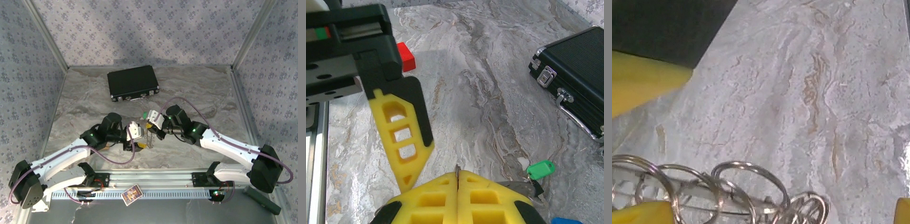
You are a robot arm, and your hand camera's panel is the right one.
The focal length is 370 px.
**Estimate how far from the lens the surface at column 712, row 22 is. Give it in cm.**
It's 8.8 centimetres away.

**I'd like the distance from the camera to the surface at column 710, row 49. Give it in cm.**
That's 32.8 centimetres.

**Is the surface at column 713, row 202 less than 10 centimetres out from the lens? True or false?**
false

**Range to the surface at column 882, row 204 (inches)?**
Somewhere near 10.0 inches.

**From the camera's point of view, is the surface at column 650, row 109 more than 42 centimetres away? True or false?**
false

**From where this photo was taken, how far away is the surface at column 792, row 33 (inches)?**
13.0 inches, roughly.

